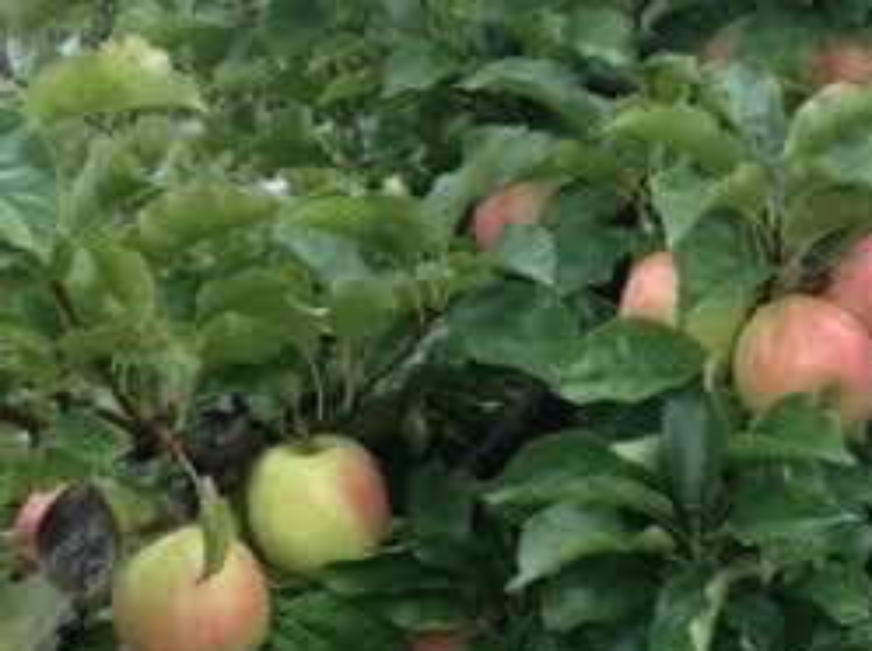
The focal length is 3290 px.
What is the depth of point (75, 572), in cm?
143.0
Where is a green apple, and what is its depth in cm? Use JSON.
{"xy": [316, 505], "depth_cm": 149.2}
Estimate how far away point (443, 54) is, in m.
1.680
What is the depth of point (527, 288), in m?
1.508
